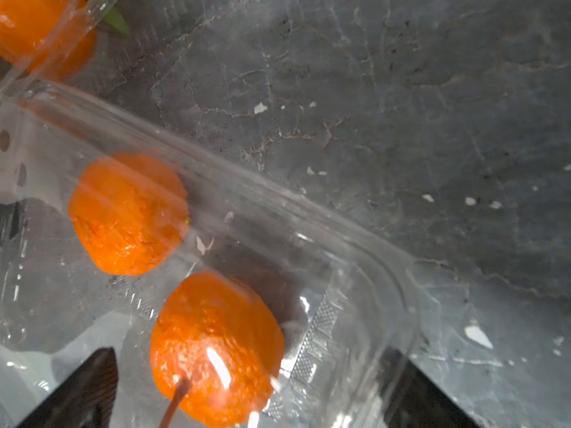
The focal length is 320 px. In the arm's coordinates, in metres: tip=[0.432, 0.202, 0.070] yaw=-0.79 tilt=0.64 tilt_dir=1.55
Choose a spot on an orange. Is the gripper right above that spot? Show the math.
Orange: at (217, 346)
Going straight down, the gripper lands at: (311, 300)
Offset right in the image: about -0.028 m
Offset up in the image: about -0.011 m
Image right, in the arm's axes = (cos(yaw), sin(yaw)) = (cos(-0.79), sin(-0.79)) = (0.704, -0.710)
Image up, in the arm's axes = (-sin(yaw), cos(yaw)) = (0.710, 0.704)
Move = offset right * image right + offset up * image up = -0.028 * (0.704, -0.710) + (-0.011) * (0.710, 0.704) = (-0.028, 0.012) m
Target = tip + move = (0.432, 0.202) + (-0.028, 0.012) = (0.404, 0.214) m
Length of the move = sqrt((-0.028)^2 + 0.012^2) = 0.030 m
Lined up (within 0.02 m)? 0.030 >= 0.02, so no
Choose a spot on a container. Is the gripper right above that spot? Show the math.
Container: at (330, 279)
Going straight down, the gripper lands at: (311, 300)
Offset right in the image: about 0.009 m
Offset up in the image: about 0.011 m
Image right, in the arm's axes = (cos(yaw), sin(yaw)) = (cos(-0.79), sin(-0.79)) = (0.704, -0.710)
Image up, in the arm's axes = (-sin(yaw), cos(yaw)) = (0.710, 0.704)
Move = offset right * image right + offset up * image up = 0.009 * (0.704, -0.710) + 0.011 * (0.710, 0.704) = (0.014, 0.001) m
Target = tip + move = (0.432, 0.202) + (0.014, 0.001) = (0.446, 0.203) m
Length of the move = sqrt(0.014^2 + 0.001^2) = 0.014 m
Lined up (within 0.02 m)? 0.014 < 0.02, so yes
